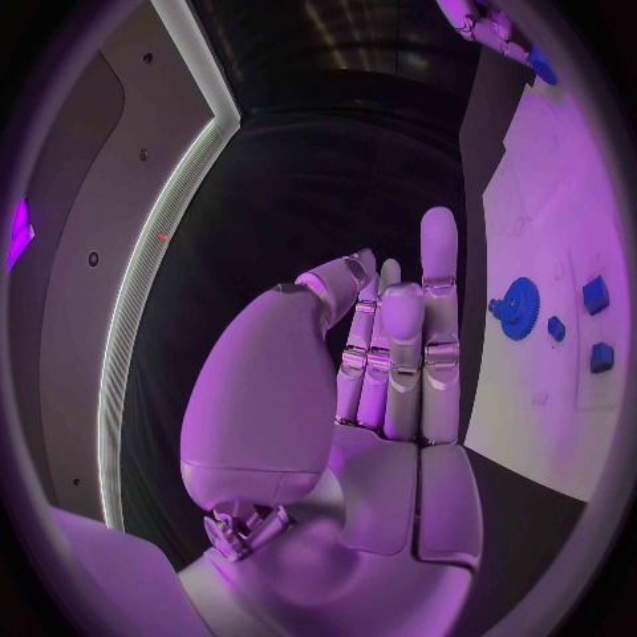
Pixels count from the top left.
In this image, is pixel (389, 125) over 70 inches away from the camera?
no

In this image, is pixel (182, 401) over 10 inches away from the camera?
yes

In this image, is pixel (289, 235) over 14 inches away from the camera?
yes

